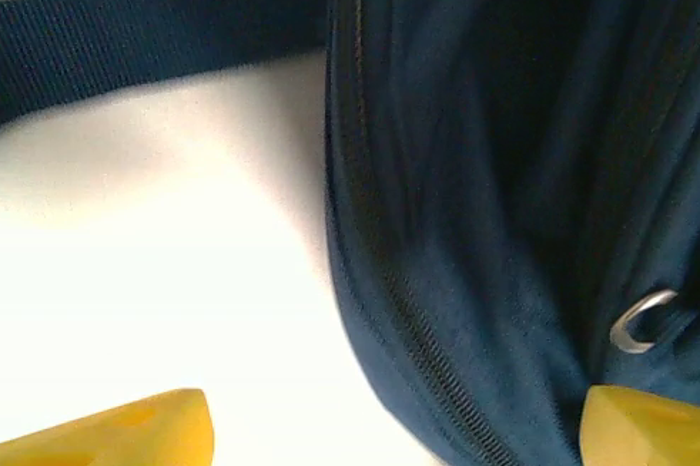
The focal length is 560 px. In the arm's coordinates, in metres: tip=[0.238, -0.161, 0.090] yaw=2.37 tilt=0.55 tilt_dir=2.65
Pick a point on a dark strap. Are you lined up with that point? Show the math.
Dark strap: pixel (13, 57)
Going straight down, the gripper lands at: (263, 269)
Error right in the picture: about -0.048 m
Error up in the picture: about 0.058 m
Picture right, in the arm's axes = (cos(yaw), sin(yaw)) = (cos(2.37), sin(2.37)) = (-0.717, 0.697)
Picture up, in the arm's axes = (-sin(yaw), cos(yaw)) = (-0.697, -0.717)
Move = error right * picture right + error up * picture up = -0.048 * (-0.717, 0.697) + 0.058 * (-0.697, -0.717) = (-0.006, -0.075) m
Target = tip + move = (0.238, -0.161) + (-0.006, -0.075) = (0.232, -0.236) m
Length of the move = sqrt((-0.006)^2 + (-0.075)^2) = 0.075 m
Lined up (within 0.02 m)? 0.075 >= 0.02, so no
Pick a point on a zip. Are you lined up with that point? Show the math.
Zip: pixel (422, 348)
Going straight down, the gripper lands at: (263, 269)
Error right in the picture: about 0.017 m
Error up in the picture: about -0.002 m
Picture right, in the arm's axes = (cos(yaw), sin(yaw)) = (cos(2.37), sin(2.37)) = (-0.717, 0.697)
Picture up, in the arm's axes = (-sin(yaw), cos(yaw)) = (-0.697, -0.717)
Move = error right * picture right + error up * picture up = 0.017 * (-0.717, 0.697) + (-0.002) * (-0.697, -0.717) = (-0.011, 0.013) m
Target = tip + move = (0.238, -0.161) + (-0.011, 0.013) = (0.227, -0.148) m
Length of the move = sqrt((-0.011)^2 + 0.013^2) = 0.017 m
Lined up (within 0.02 m)? 0.017 < 0.02, so yes
